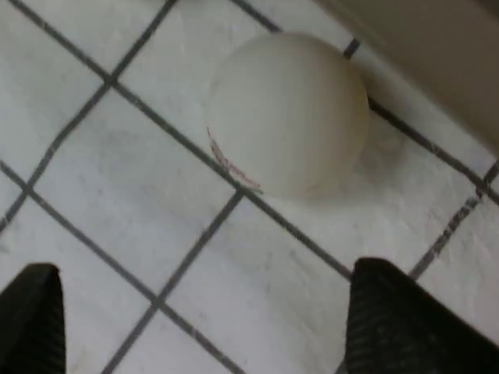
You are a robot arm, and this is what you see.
<question>gripper aperture needed for the white ball at (285, 105)? Reply in plain English.</question>
<answer>The white ball at (285, 105) has a width of 0.039 m.</answer>
